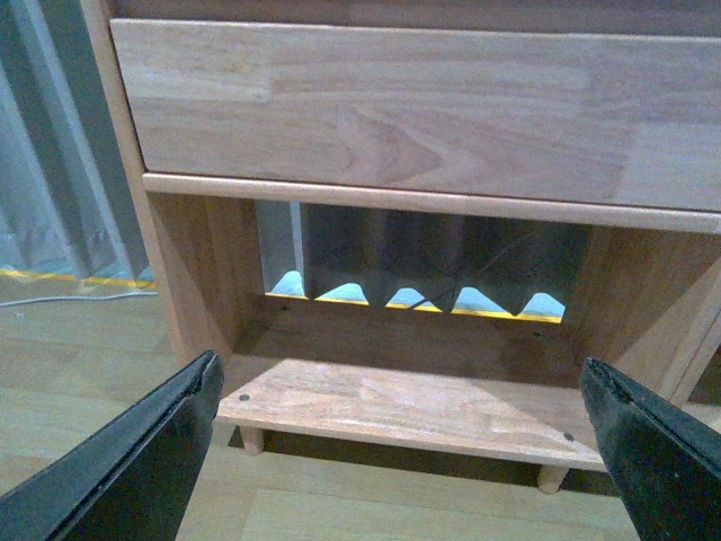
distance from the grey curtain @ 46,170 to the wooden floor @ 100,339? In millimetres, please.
About 389mm, straight-line.

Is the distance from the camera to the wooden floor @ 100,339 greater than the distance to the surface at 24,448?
Yep

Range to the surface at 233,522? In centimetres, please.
The surface at 233,522 sits about 64.6cm away.

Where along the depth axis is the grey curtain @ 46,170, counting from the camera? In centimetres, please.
Approximately 94.2cm.

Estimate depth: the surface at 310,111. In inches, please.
I'd estimate 14.8in.

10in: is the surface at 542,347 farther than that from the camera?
Yep

